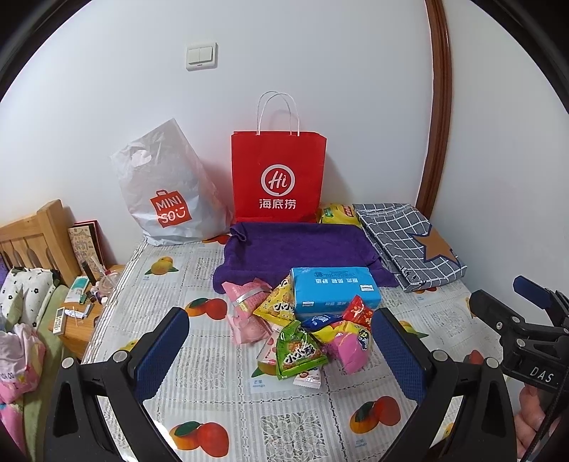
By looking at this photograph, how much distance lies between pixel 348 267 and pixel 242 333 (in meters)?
0.231

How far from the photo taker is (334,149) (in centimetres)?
61.8

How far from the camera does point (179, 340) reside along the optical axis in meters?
0.093

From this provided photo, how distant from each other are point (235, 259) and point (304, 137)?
1.062 feet

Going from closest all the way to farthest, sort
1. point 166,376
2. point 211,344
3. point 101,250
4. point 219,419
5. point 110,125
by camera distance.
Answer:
point 219,419 < point 166,376 < point 211,344 < point 110,125 < point 101,250

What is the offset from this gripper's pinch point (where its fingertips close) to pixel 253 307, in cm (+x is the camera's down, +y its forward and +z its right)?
(6.3, 21.4, -4.3)

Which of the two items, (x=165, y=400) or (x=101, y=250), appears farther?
(x=101, y=250)

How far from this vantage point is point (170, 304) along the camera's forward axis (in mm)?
381

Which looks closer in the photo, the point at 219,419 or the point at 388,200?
the point at 219,419

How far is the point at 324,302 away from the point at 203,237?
37.1 cm

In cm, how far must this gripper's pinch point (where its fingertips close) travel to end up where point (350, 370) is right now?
19.3

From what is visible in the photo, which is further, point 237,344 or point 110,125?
point 110,125

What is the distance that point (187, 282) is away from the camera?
0.434 m

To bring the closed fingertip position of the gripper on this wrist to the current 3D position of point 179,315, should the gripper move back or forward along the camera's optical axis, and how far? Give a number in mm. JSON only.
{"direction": "back", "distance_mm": 35}

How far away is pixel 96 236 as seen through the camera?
0.626 meters

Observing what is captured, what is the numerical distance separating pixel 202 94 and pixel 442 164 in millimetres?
835

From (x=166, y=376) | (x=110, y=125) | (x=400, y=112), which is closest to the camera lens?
(x=166, y=376)

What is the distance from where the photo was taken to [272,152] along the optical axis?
491 millimetres

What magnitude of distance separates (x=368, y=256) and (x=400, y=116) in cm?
50.7

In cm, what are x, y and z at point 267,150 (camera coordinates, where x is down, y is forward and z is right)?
(-23.1, 48.6, -2.9)

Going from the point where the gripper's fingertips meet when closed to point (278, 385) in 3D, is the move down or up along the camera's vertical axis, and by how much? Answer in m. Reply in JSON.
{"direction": "down", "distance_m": 0.162}

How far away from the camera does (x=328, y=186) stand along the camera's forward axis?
0.682m

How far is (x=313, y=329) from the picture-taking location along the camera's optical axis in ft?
0.975

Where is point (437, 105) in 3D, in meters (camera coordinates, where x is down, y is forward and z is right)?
(-0.507, 0.503, 0.565)

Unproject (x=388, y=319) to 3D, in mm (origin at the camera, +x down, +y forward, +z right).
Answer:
(35, 92, 52)

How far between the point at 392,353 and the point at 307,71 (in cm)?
67.5

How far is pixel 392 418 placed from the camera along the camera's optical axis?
0.210 metres
